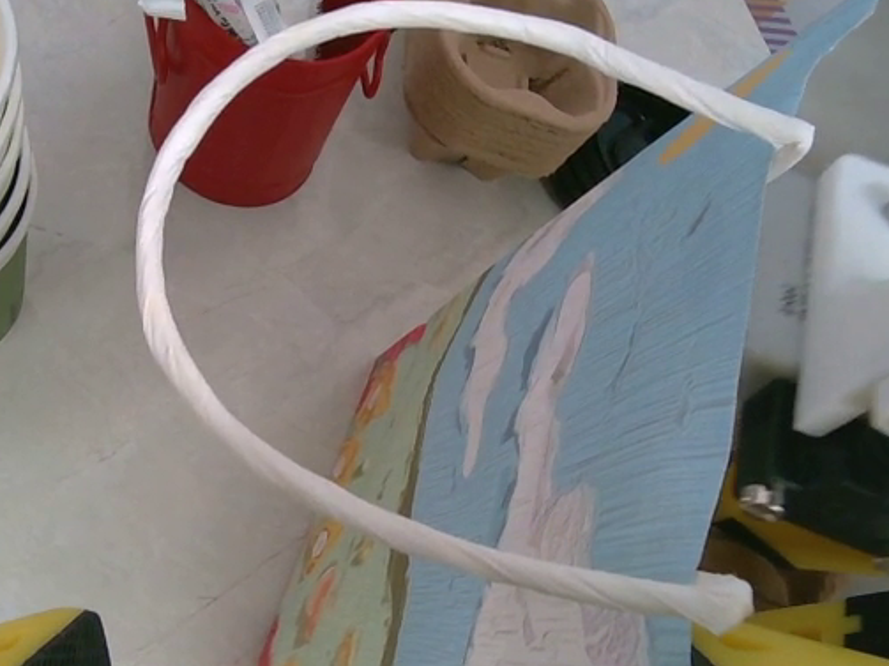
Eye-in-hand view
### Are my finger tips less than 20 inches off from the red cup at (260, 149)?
yes

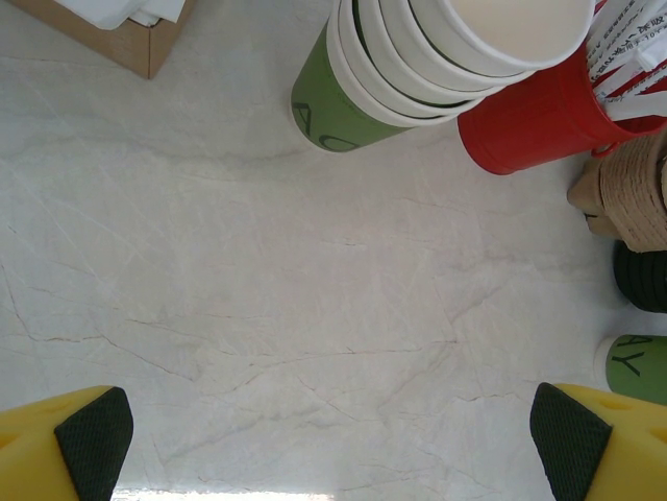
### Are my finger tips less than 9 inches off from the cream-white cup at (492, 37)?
yes

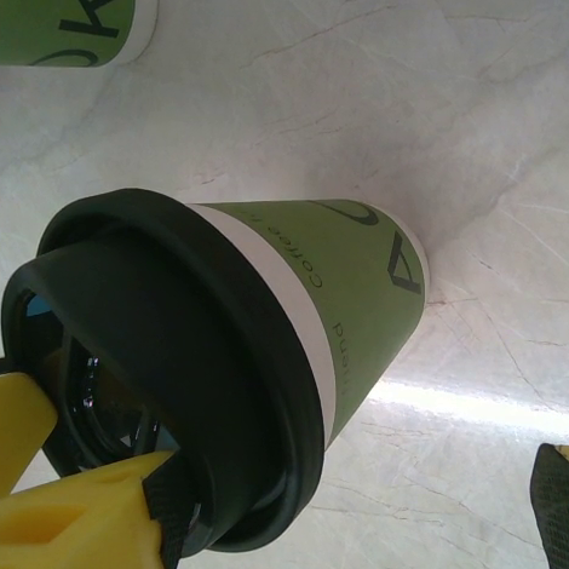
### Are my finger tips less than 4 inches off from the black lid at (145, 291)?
yes

